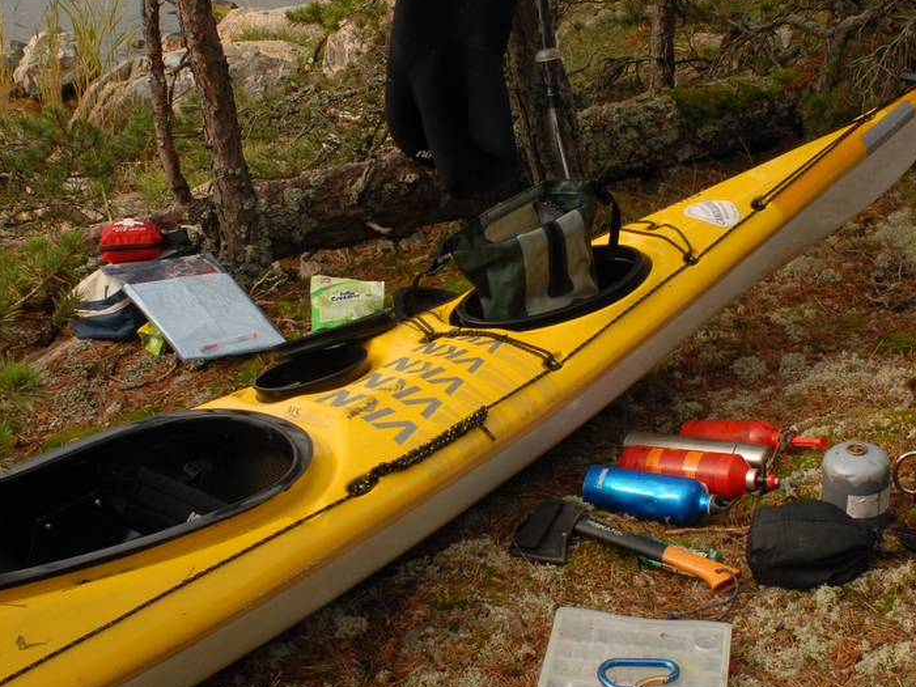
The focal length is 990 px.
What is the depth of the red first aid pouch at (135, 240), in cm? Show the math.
Opposite edges: (99, 240), (162, 240)
Actual span ≈ 25.4 cm
Span in the image = 162 - 99 = 63 px
Distance = focal length × actual span / span in the image = 990 × 25.4 / 63 = 399.1 cm
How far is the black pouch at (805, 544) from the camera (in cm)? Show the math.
Opposite edges: (747, 537), (881, 537)
Actual span ≈ 33.1 cm
Span in the image = 881 - 747 = 134 px
Distance = focal length × actual span / span in the image = 990 × 33.1 / 134 = 244.5 cm
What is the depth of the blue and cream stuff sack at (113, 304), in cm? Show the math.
Opposite edges: (109, 265), (109, 340)
Actual span ≈ 29.2 cm
Span in the image = 340 - 265 = 75 px
Distance = focal length × actual span / span in the image = 990 × 29.2 / 75 = 385.4 cm
